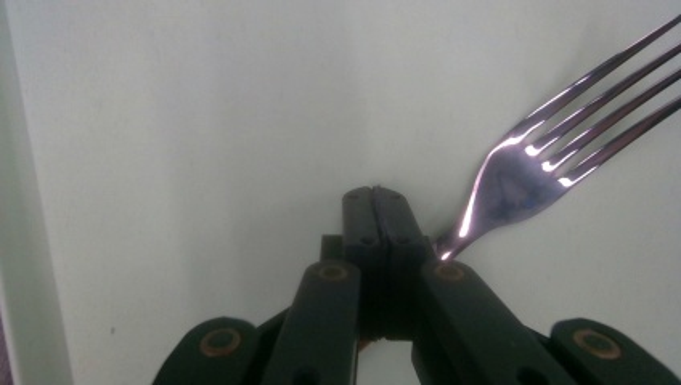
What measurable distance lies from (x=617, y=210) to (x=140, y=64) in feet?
0.529

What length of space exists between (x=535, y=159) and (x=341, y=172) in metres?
0.060

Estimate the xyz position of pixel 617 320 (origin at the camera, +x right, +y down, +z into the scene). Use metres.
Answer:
(0.086, 0.039, 0.107)

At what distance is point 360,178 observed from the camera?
0.114 meters

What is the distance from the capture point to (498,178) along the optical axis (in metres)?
0.108

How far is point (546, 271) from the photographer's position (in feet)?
0.356

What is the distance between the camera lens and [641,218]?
104 mm

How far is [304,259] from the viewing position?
0.116 m

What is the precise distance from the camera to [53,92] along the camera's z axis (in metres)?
0.123

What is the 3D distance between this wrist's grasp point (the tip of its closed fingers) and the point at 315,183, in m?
0.019

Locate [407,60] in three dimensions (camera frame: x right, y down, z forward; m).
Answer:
(0.021, -0.042, 0.110)

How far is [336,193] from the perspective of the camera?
11.4cm

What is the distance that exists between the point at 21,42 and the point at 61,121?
1.23 inches

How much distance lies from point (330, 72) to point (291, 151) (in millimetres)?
28

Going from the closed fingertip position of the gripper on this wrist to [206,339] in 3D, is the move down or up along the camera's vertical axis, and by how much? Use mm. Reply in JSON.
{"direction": "down", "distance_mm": 17}

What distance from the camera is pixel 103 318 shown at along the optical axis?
125 millimetres

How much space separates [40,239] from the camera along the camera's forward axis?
0.124 metres

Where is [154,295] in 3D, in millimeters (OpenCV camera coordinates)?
(-65, 37, 123)

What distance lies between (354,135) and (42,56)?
0.114 m

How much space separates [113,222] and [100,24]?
0.069 metres

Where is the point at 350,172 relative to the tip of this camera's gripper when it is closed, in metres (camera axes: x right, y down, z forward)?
(-0.005, -0.013, 0.002)

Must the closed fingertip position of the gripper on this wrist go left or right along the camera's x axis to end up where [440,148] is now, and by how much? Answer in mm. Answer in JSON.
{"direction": "right", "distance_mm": 23}
